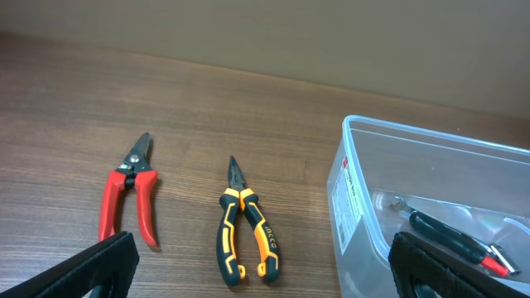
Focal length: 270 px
Q1. Lateral offset, tool tip to the container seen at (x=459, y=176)?
A1. Right 24.6 centimetres

Q2. Would a 38 centimetres advance of the TCP along its approach vector fall short of the container? Answer yes or no.
A2. No

